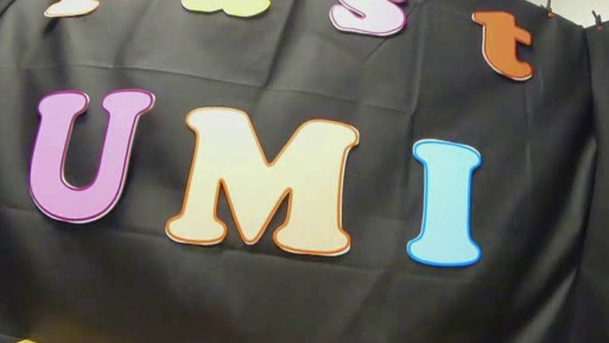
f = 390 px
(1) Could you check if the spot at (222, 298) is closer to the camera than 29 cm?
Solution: no
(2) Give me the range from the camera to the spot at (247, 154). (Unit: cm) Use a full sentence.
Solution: The estimated depth of the spot at (247, 154) from the camera is 70.0 cm.
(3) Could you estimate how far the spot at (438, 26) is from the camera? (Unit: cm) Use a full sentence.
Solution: The spot at (438, 26) has a depth from the camera of 85.1 cm.
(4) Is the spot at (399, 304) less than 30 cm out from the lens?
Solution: no
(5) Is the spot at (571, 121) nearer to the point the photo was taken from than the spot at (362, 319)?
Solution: no
